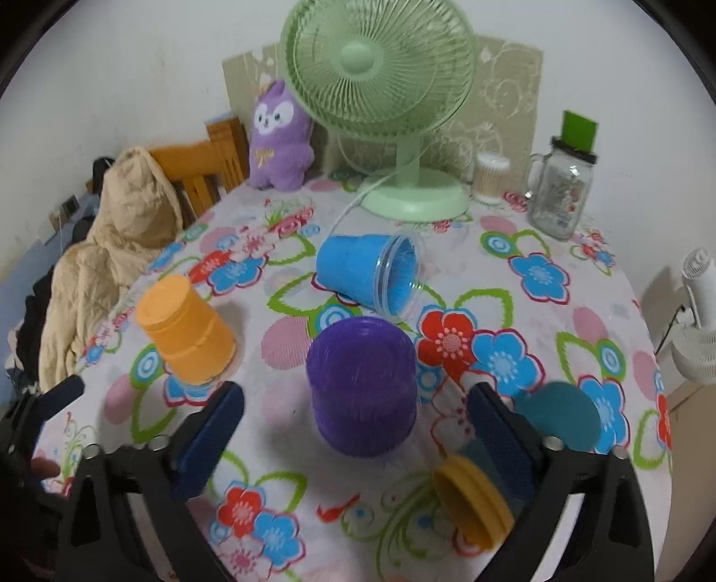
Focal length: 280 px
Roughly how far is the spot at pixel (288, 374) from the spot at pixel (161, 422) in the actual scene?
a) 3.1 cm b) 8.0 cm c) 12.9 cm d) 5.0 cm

c

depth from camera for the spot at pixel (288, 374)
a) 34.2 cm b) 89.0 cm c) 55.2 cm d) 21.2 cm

d

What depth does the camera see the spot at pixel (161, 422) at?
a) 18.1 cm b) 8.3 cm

a

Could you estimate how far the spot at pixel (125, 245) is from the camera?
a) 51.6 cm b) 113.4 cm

a

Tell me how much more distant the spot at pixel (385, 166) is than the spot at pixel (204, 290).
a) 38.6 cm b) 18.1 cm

b

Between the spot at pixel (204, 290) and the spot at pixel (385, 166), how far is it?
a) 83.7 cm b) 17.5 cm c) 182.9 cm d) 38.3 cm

d

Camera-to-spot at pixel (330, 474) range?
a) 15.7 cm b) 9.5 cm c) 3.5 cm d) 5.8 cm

a

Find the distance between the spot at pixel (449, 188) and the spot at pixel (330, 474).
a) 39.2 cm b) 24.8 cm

a

